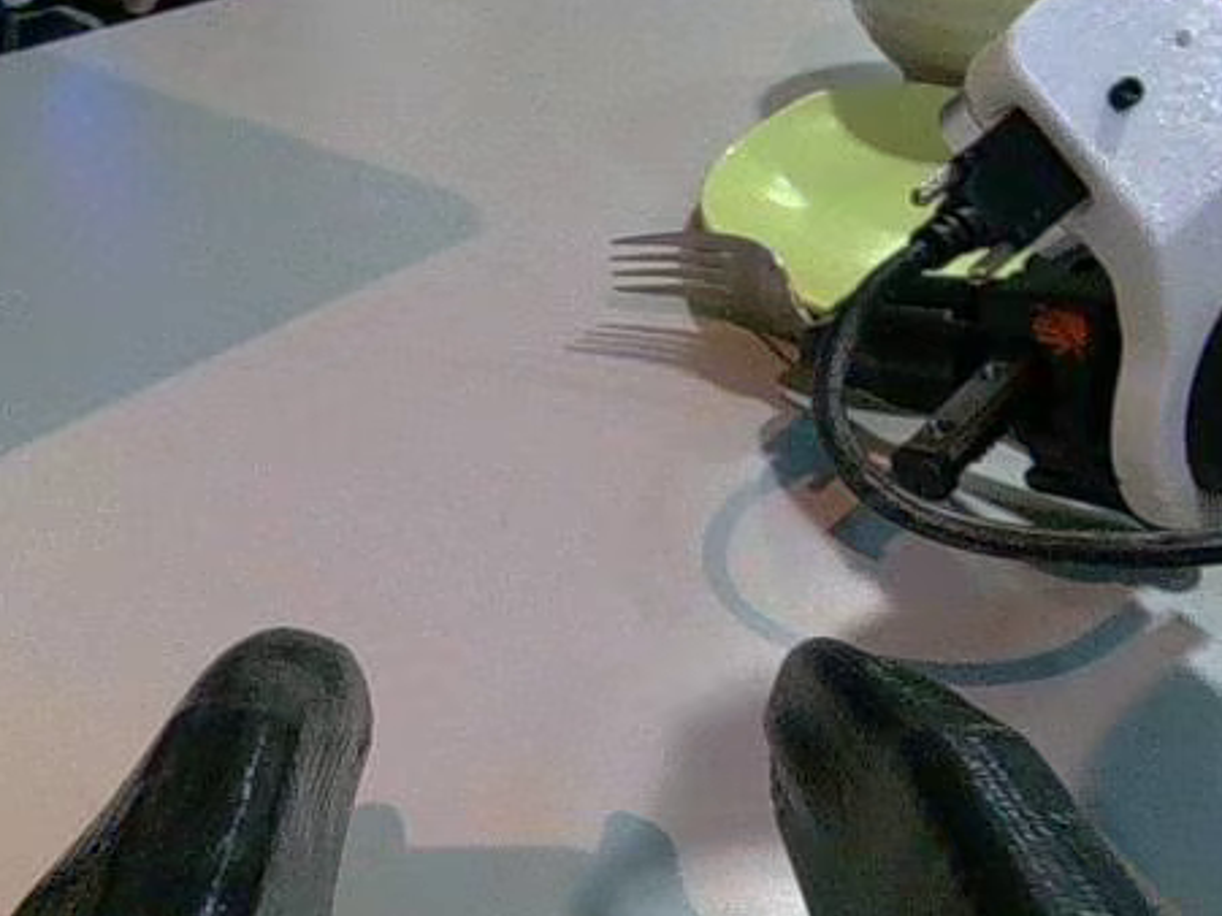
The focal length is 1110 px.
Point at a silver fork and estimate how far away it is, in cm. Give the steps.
Pixel: (732, 280)
Edges: (703, 310), (728, 233)
Apparent size = sqrt((728 - 703)**2 + (310 - 233)**2) = 81 px
Real size ~ 2.5 cm
Depth = focal length * real size / apparent size = 1110 * 2.5 / 81 = 34.3 cm
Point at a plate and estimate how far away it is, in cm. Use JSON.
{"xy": [819, 180], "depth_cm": 41.5}
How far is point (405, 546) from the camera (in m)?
0.275
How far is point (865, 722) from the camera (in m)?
0.082
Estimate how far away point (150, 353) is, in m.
0.353
